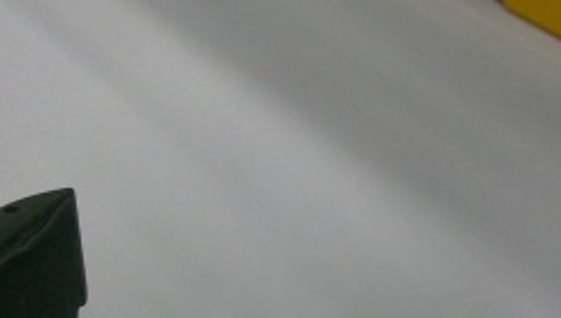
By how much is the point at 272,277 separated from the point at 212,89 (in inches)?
3.55

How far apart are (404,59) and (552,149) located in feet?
0.246

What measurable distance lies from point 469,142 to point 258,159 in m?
0.087

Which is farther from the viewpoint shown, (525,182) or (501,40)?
(501,40)

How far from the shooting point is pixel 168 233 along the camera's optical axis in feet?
0.586

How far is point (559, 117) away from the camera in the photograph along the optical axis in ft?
0.710

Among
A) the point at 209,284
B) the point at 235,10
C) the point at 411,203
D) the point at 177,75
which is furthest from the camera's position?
the point at 235,10

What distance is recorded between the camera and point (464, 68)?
23.2 centimetres

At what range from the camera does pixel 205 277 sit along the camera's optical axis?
16.9cm

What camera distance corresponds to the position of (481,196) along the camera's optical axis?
192 millimetres

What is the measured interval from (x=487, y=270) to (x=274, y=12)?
15.5 cm

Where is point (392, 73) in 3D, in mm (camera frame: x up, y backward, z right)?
(39, -229, 51)

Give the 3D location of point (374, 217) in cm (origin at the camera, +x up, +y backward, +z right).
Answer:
(-2.1, -18.5, 3.5)

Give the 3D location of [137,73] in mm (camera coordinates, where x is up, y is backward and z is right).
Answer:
(38, -224, -63)

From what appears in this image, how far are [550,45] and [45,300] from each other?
248 mm

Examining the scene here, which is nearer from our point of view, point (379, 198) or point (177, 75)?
point (379, 198)

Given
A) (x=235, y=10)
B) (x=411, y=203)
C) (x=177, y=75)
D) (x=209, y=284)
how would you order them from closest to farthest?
(x=209, y=284), (x=411, y=203), (x=177, y=75), (x=235, y=10)

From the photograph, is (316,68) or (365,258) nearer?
(365,258)

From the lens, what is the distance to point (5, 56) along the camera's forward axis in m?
0.228

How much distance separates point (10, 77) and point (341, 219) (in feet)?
0.509

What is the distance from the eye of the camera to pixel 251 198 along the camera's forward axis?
0.188 m

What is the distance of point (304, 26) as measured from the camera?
0.246 meters

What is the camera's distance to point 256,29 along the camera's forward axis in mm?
244
